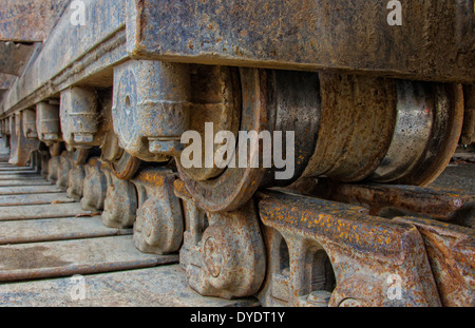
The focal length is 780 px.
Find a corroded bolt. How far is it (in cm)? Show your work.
Position in the image: (213, 256)
Edge pixels: (211, 237), (214, 276)
Size in the image = sqrt((214 - 211)**2 + (276 - 237)**2) = 39 px
True size ~ 4.6 cm
Distance = focal length * true size / size in the image = 780 * 4.6 / 39 = 92.0 cm
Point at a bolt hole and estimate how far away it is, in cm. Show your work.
Position in the image: (322, 272)
Edge pixels: (319, 250), (325, 290)
Size in the image = sqrt((325 - 319)**2 + (290 - 250)**2) = 40 px
True size ~ 4.4 cm
Distance = focal length * true size / size in the image = 780 * 4.4 / 40 = 85.8 cm
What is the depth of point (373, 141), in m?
0.906
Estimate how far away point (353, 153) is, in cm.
90.7
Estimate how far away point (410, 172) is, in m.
0.952
